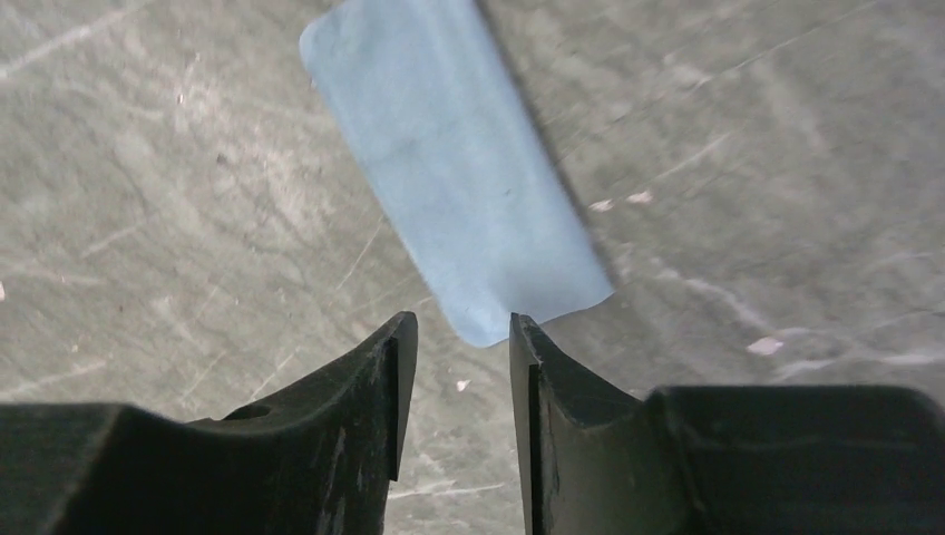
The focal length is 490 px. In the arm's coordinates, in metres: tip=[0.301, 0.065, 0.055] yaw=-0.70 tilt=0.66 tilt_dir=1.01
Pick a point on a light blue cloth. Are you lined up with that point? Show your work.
Light blue cloth: pixel (401, 60)
Where the gripper would land if it went straight down: (480, 286)
Gap right in the picture ~ -0.029 m
Gap up in the picture ~ 0.086 m
Picture right, in the arm's axes = (cos(yaw), sin(yaw)) = (cos(-0.70), sin(-0.70)) = (0.765, -0.644)
Picture up, in the arm's axes = (-sin(yaw), cos(yaw)) = (0.644, 0.765)
Move = gap right * picture right + gap up * picture up = -0.029 * (0.765, -0.644) + 0.086 * (0.644, 0.765) = (0.033, 0.084) m
Target = tip + move = (0.301, 0.065) + (0.033, 0.084) = (0.334, 0.149) m
Length of the move = sqrt(0.033**2 + 0.084**2) = 0.090 m
Lined up (within 0.02 m)? 0.090 >= 0.02, so no
